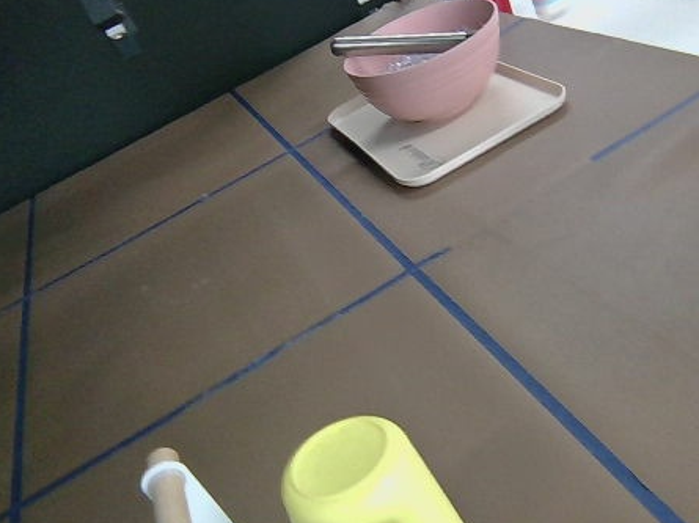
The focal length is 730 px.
Find the depth of pixel (619, 352). Measure in centimeters. Use a full sentence.
The distance between the lens and pixel (619, 352) is 49.4 cm.
Find the distance between pixel (417, 495) and the camera. Measure in centimeters. Use a full sentence.
The z-distance from the camera to pixel (417, 495) is 29.4 cm.
I want to know how far pixel (512, 154) is from the camera. Measure in centimeters. Use a full sentence.
The range from the camera to pixel (512, 154) is 76.1 cm.
Compute the depth of pixel (687, 22) in camera coordinates. Measure in centimeters. Use a full sentence.
The image puts pixel (687, 22) at a depth of 106.5 cm.
Out of pixel (283, 138) and pixel (541, 85), which one is the farther away? Use a full sentence.
When pixel (283, 138) and pixel (541, 85) are compared by camera distance, the farther is pixel (283, 138).
Determine the distance from pixel (283, 138) to pixel (687, 22). Measure in centimeters. Use a full sentence.
Going straight from pixel (283, 138) to pixel (687, 22) covers 63.1 cm.
